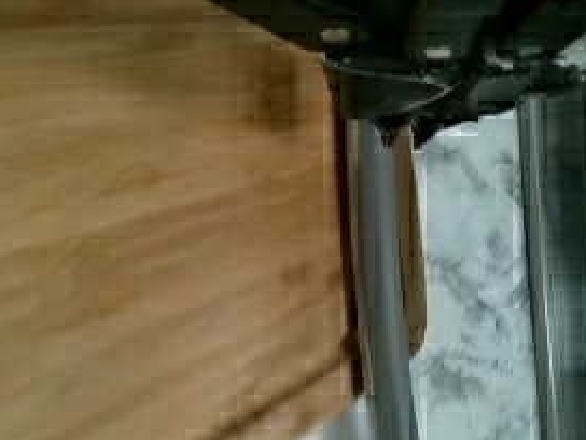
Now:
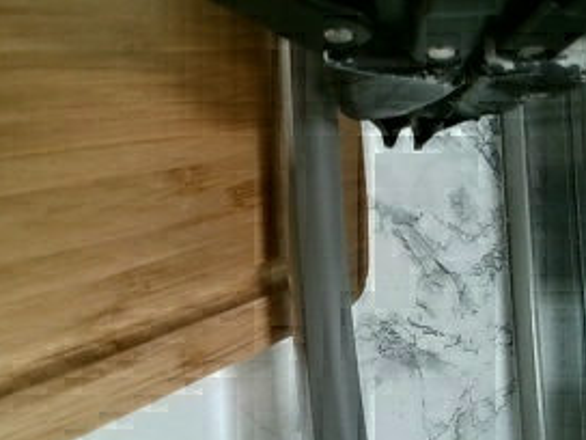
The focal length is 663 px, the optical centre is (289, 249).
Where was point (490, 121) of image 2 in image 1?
[518, 166]
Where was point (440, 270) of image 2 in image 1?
[479, 307]
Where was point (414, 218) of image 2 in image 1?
[458, 264]
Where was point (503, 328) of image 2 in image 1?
[531, 349]
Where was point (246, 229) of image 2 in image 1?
[336, 307]
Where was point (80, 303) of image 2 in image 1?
[229, 386]
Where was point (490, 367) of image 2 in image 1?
[521, 385]
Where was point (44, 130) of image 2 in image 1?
[202, 260]
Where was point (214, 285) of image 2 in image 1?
[317, 357]
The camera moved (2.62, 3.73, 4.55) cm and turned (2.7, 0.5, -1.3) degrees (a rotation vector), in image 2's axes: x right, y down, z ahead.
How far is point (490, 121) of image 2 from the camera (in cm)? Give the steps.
Same point in image 1: (518, 166)
Lens distortion: small
Corrected for the turn = (518, 166) rotated by (-2.7, -0.5, 1.3) degrees = (512, 203)
Disparity in y = 203 − 121 = 82 px
Pixels from centre = 203 − 249 = -46 px
Depth = (focal length × move down − pixels from centre × move ahead) / disparity = (663 × 3.73 − (-46) × 4.55) / 82 = (2472.99 − (-209.3)) / 82 = 2682.29 / 82 = 32.7 cm
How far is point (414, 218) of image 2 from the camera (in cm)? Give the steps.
Same point in image 1: (458, 264)
Lens distortion: small
Corrected for the turn = (458, 264) rotated by (-2.7, -0.5, 1.3) degrees = (451, 299)
Disparity in y = 299 − 218 = 81 px
Pixels from centre = 299 − 249 = 50 px
Depth = (focal length × move down − pixels from centre × move ahead) / disparity = (663 × 3.73 − 50 × 4.55) / 81 = (2472.99 − 227.5) / 81 = 2245.49 / 81 = 27.7 cm
